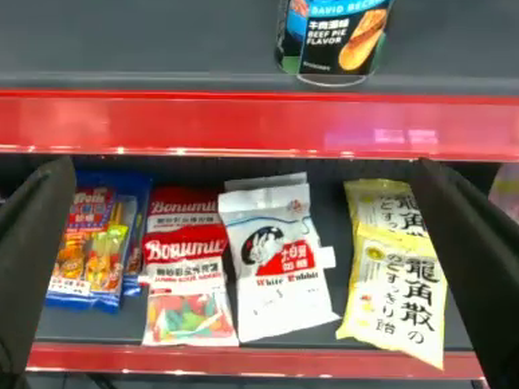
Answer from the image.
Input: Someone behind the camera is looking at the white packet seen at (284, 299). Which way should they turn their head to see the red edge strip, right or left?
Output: left
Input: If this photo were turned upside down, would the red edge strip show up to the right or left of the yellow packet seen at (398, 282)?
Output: right
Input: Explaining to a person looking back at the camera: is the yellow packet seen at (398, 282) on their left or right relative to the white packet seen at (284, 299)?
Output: left
